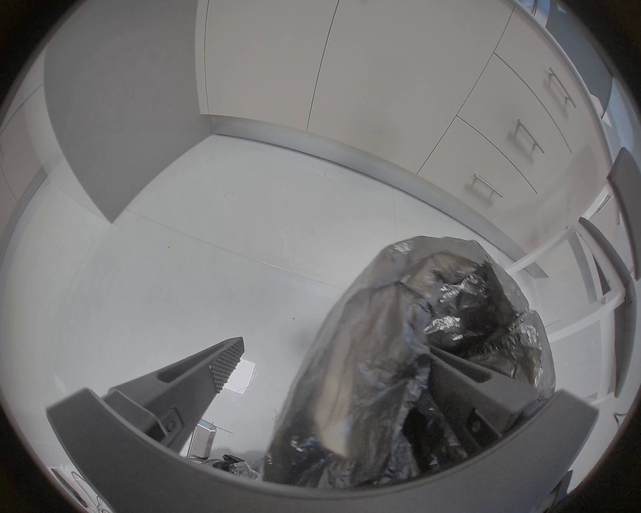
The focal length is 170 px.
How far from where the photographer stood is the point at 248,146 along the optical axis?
0.546 meters

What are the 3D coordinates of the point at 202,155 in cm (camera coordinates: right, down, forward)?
(-40.5, -35.4, 47.6)

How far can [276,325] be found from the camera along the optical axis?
0.290 meters

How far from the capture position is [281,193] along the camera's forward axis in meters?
0.457

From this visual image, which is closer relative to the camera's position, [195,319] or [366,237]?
[195,319]

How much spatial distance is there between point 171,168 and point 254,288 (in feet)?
1.675

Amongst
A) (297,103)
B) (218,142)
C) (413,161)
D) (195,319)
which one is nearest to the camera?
(195,319)

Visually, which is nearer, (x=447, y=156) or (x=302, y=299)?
(x=302, y=299)

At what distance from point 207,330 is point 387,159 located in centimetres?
64.2

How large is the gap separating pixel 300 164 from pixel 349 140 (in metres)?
0.180

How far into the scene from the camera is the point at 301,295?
32.9 cm

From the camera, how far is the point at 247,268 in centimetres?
33.1

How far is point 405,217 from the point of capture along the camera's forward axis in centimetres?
53.4

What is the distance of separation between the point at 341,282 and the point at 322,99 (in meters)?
0.491

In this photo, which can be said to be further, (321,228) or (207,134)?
(207,134)

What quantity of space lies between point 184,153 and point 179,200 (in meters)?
0.269

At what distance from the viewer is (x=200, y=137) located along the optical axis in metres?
0.500

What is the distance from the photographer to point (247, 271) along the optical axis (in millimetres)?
327

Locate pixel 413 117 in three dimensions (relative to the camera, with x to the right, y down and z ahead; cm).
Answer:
(25.5, -37.9, 34.9)

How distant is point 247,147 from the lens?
0.543 m

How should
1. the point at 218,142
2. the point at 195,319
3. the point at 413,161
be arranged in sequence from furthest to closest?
the point at 218,142 → the point at 413,161 → the point at 195,319

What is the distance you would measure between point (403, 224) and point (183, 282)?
598 millimetres

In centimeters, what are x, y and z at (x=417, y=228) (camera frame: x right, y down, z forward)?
(32.4, -9.5, 52.0)
